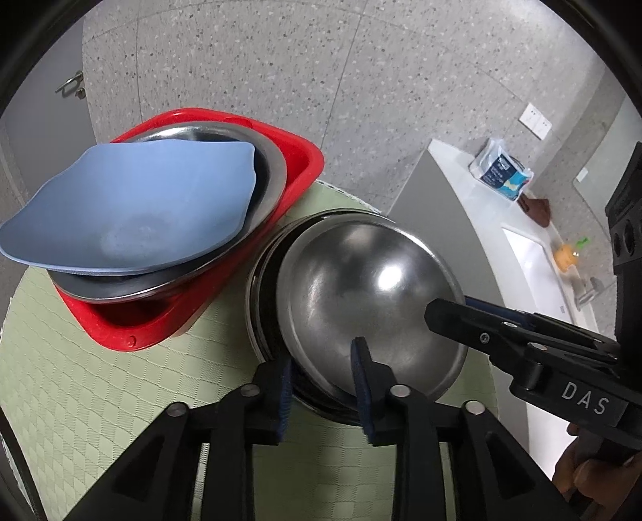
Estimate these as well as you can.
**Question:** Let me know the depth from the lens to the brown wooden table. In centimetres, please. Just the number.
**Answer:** brown wooden table not visible

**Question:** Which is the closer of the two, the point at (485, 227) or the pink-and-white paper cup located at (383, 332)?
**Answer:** can't see any pink-and-white paper cup

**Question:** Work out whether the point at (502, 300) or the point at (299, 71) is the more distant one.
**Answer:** point at (299, 71)

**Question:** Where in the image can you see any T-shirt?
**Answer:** no T-shirt in this image

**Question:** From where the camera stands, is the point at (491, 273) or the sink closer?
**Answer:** point at (491, 273)

